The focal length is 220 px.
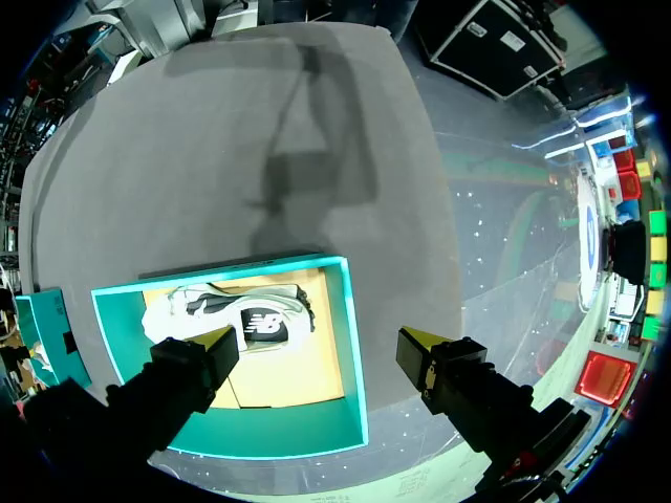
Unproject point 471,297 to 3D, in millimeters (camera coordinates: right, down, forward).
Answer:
(960, 310, 1240)

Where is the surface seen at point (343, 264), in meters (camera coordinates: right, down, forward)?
(0.016, 0.014, 0.231)

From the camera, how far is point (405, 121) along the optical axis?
1.281 ft

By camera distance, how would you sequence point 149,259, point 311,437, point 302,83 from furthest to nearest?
point 302,83 → point 149,259 → point 311,437

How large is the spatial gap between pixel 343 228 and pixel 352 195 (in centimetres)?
6.1

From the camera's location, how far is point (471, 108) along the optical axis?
127.0 centimetres

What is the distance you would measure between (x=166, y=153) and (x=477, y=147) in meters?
1.823

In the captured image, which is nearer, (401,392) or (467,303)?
(401,392)

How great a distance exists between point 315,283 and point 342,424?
0.256 meters

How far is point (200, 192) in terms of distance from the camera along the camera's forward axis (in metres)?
0.335

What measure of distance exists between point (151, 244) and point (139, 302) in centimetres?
11.3

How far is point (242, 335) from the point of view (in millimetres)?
259

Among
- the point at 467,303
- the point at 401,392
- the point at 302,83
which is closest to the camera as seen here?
the point at 302,83

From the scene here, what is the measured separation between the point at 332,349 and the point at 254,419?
0.211 meters

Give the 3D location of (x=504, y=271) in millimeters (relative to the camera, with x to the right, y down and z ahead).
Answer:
(1363, 163, 1304)

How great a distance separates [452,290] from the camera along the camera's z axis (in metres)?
0.410

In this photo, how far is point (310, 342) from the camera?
36.1cm

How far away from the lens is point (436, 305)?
1.326 ft

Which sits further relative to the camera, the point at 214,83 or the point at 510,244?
the point at 510,244

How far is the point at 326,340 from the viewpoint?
365 millimetres

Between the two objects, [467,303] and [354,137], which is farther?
[467,303]

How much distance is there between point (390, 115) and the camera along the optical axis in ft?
1.264

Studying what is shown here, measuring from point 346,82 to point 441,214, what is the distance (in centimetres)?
34.4
